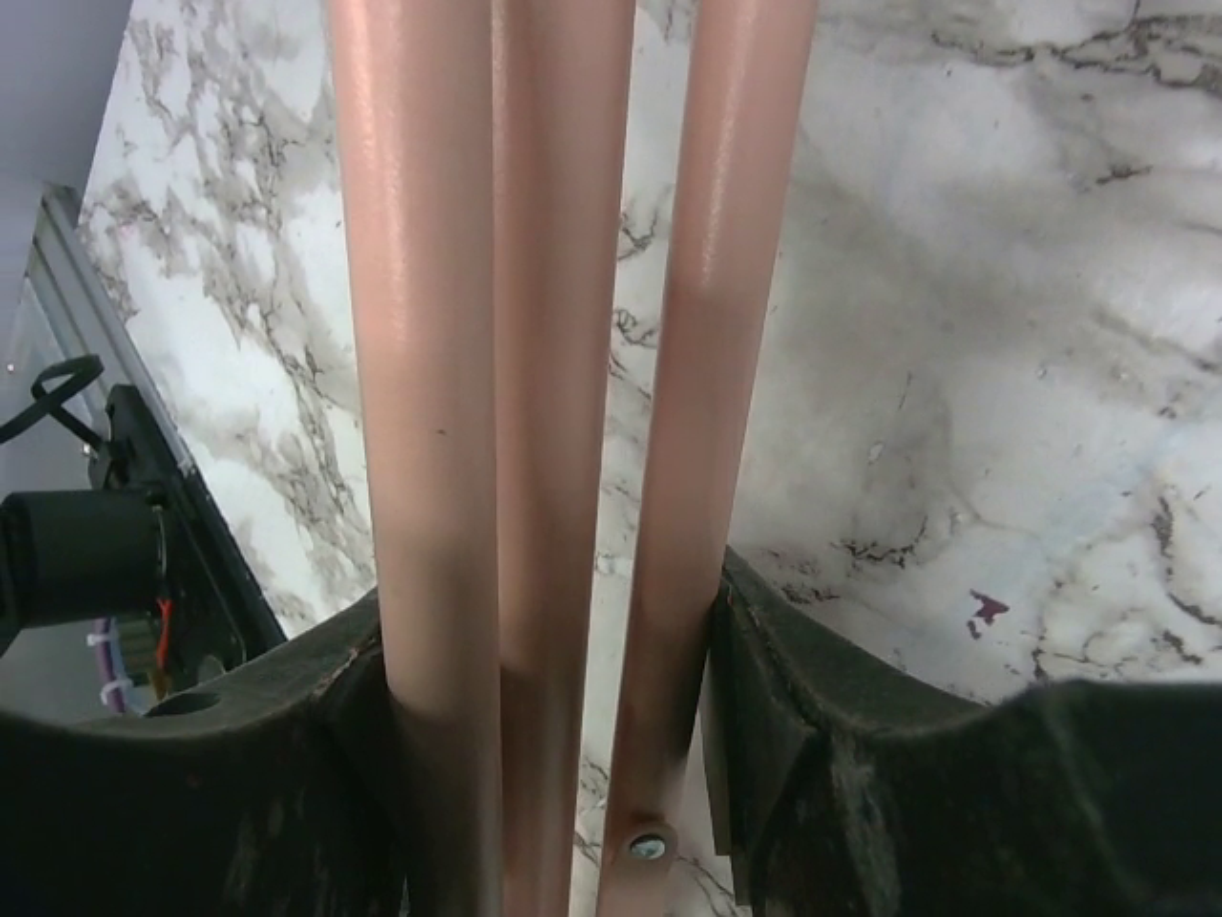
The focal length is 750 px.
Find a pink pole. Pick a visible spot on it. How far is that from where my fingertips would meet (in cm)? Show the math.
Where the fingertips would meet: at (587, 562), depth: about 14.9 cm
Pink pole: at (413, 58), depth: about 6.1 cm
Forward = object depth - fingertip depth = 6.1 - 14.9 = -8.8 cm
Right of the fingertips: about -1.1 cm
Down from the fingertips: about -5.3 cm
Straight-line distance = sqrt(forward^2 + right^2 + down^2) = sqrt((-8.8)^2 + (-1.1)^2 + (-5.3)^2) = 10.3 cm
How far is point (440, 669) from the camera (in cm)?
8.5
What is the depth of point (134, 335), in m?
0.413
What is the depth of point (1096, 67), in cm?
13.6
